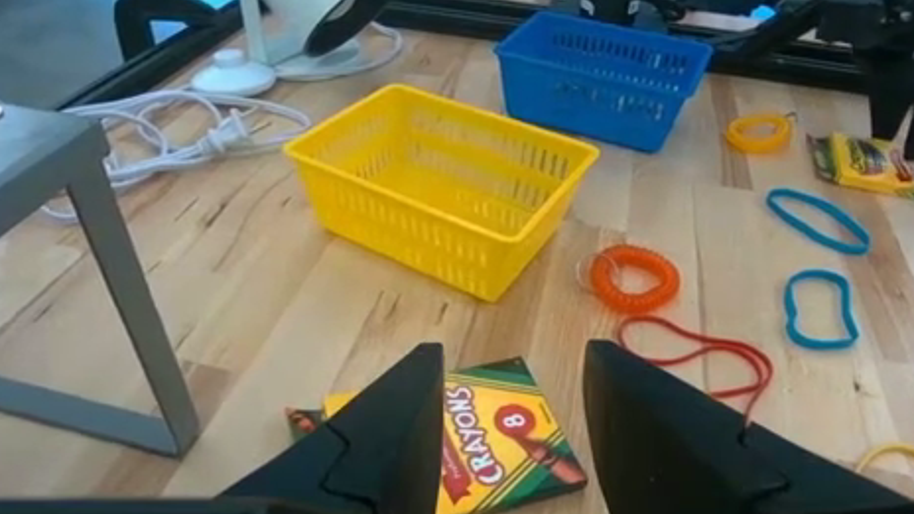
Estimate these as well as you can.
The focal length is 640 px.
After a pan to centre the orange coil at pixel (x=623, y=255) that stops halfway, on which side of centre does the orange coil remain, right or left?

Right

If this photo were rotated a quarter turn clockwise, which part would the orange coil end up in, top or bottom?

Bottom

